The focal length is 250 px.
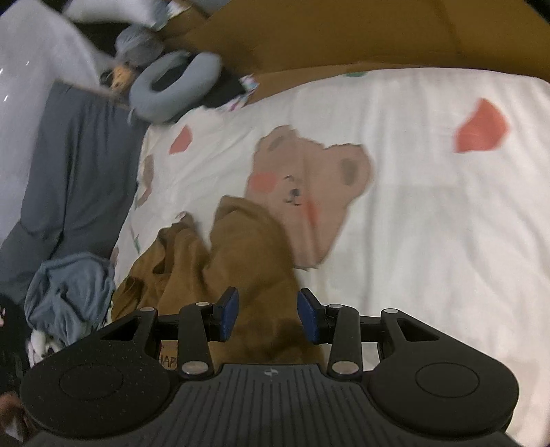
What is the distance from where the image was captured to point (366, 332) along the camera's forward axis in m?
0.089

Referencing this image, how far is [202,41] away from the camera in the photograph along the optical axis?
517mm

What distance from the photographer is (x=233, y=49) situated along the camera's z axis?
52.7cm

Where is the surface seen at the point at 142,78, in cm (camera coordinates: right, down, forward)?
(-39.0, -46.8, 58.9)

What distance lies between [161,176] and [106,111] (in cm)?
32.7

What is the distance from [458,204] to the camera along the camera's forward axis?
0.570ft

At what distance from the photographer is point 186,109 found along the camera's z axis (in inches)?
22.14

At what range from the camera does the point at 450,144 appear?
193 millimetres

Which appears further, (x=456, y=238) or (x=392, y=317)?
(x=456, y=238)

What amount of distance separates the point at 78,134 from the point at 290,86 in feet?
2.041

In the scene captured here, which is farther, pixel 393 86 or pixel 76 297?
pixel 76 297

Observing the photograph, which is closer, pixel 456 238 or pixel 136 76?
pixel 456 238

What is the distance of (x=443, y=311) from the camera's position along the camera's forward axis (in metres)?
0.154

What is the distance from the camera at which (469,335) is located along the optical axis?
0.133 meters

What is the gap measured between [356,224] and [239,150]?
0.270 m

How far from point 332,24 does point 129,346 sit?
46.2cm

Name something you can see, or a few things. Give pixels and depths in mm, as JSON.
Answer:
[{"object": "dark grey cloth", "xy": [62, 165], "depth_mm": 556}, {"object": "sheet", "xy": [430, 224], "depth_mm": 187}, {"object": "grey neck pillow", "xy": [172, 86], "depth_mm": 527}, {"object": "pink bear", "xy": [309, 186], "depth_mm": 291}]

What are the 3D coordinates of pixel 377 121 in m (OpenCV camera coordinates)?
(0.121, -0.132, 0.261)
